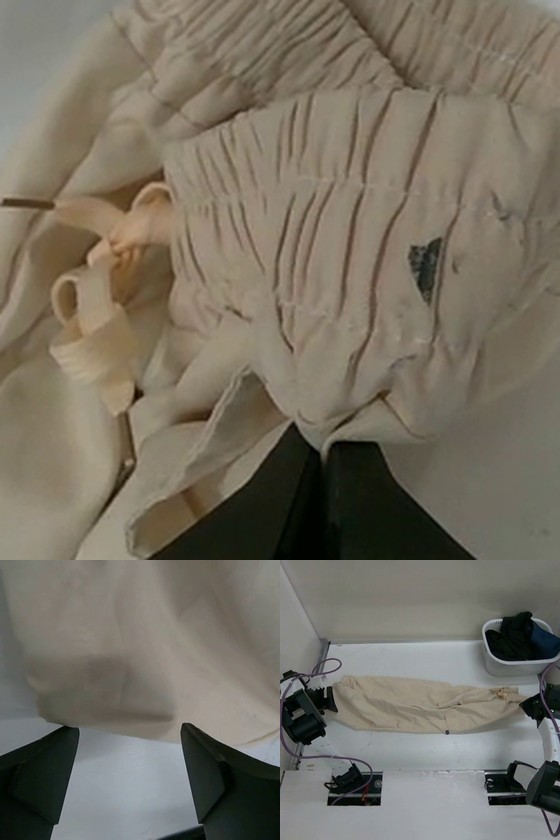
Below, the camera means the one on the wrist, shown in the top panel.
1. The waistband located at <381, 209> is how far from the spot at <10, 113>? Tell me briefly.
It's about 24.2 centimetres.
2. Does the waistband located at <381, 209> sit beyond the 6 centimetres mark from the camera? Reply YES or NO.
YES
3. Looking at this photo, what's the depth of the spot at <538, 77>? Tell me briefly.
Somewhere near 20.4 centimetres.
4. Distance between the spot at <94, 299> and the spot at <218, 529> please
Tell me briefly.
It comes to 12.7 centimetres.
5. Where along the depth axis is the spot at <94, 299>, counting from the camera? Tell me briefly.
Its depth is about 21.3 centimetres.
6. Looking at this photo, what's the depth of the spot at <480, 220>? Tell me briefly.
Roughly 13.9 centimetres.
